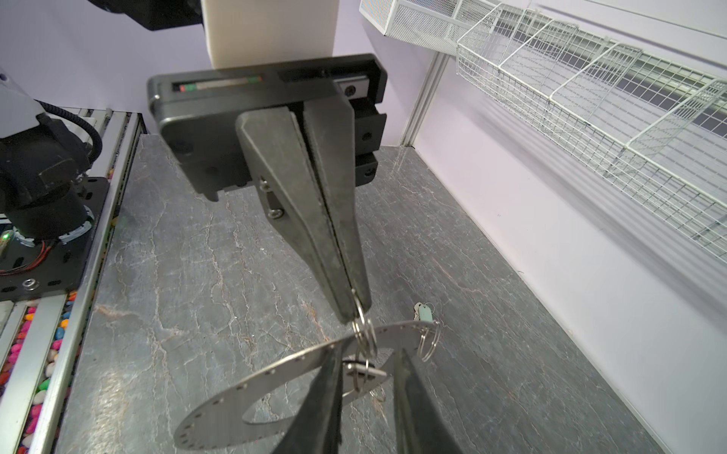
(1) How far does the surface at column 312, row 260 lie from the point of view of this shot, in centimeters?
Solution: 10.1
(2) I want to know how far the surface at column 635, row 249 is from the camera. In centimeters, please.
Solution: 42.7
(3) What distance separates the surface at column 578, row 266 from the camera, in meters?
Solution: 0.493
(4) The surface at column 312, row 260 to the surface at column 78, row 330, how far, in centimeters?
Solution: 37.0
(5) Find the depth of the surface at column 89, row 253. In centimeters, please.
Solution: 34.2
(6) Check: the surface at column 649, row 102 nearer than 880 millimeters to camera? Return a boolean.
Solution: True
